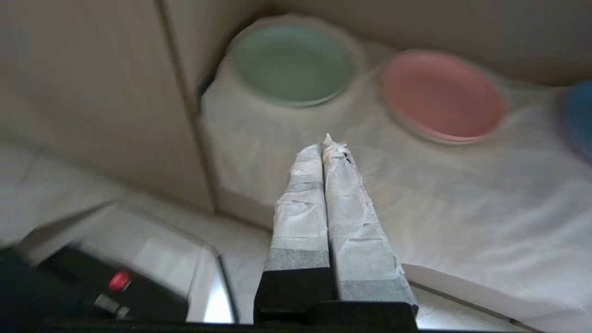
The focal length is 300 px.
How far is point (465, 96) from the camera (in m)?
0.478
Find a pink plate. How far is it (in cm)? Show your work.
Pixel: (442, 96)
Edge pixels: (384, 69), (499, 125)
Size in pixels = √((499 − 384)² + (125 − 69)²) = 128 px
True size ≈ 18.7 cm
Distance from the camera = focal length × true size / size in pixels = 300 × 18.7 / 128 = 43.8 cm
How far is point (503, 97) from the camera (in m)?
0.453
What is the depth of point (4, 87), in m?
0.610
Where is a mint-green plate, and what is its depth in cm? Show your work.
Pixel: (292, 61)
Edge pixels: (234, 66), (352, 66)
Size in pixels = 352 − 234 = 118 px
True size ≈ 19.8 cm
Distance from the camera = focal length × true size / size in pixels = 300 × 19.8 / 118 = 50.3 cm
